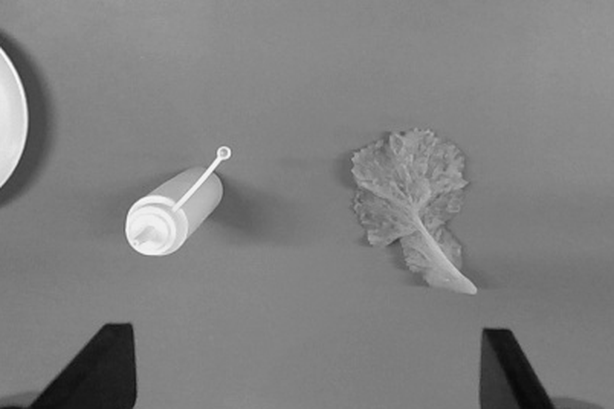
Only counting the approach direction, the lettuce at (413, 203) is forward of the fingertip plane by forty centimetres.
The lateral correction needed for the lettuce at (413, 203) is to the right.
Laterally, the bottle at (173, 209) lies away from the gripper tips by twelve centimetres to the left.
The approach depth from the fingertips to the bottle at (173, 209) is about twenty-eight centimetres.
